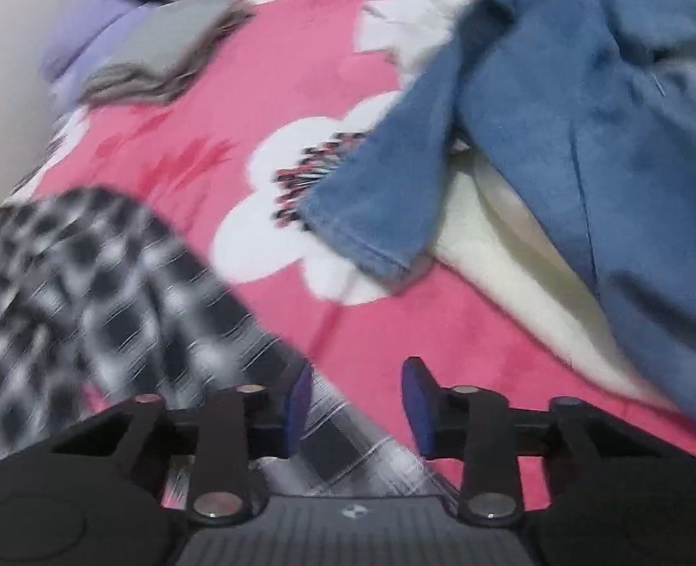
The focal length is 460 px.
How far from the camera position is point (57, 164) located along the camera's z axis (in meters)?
0.581

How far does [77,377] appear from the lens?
0.307 meters

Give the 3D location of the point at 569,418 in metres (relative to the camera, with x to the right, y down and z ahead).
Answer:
(0.045, 0.027, 0.083)

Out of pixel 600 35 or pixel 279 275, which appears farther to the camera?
pixel 279 275

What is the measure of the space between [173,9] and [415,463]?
821 mm

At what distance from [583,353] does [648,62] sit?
162 mm

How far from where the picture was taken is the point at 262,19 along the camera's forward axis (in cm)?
67.3

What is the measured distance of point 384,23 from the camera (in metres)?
0.531

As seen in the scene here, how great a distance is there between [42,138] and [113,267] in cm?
120.1

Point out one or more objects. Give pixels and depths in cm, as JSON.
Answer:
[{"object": "checked garment", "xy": [54, 298], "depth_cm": 35.8}]

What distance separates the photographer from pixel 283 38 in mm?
596

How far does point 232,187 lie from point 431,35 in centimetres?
22.5

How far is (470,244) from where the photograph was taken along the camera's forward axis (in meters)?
0.263

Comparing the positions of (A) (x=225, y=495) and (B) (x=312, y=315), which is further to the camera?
(B) (x=312, y=315)

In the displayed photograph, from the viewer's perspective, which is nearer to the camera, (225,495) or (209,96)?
(225,495)

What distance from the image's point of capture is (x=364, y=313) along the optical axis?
27.1cm

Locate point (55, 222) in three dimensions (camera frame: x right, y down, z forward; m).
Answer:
(-0.316, -0.068, 0.427)

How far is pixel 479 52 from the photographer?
0.277m
